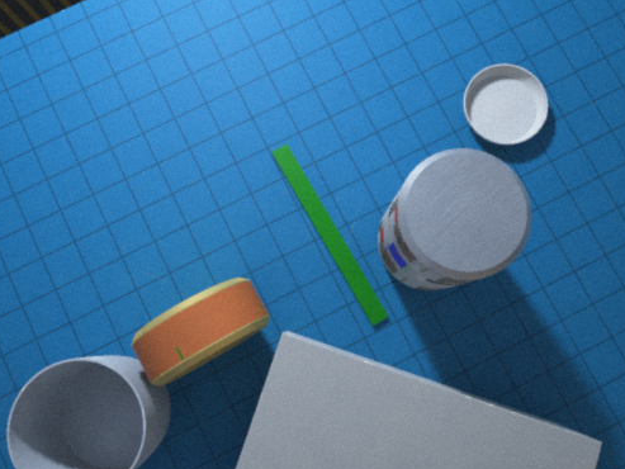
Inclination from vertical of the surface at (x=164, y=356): 62°
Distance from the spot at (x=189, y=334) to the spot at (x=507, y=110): 286 millimeters
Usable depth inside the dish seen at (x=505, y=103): 9 millimeters
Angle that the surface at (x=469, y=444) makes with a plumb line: 90°
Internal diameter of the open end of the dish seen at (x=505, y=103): 60 millimeters
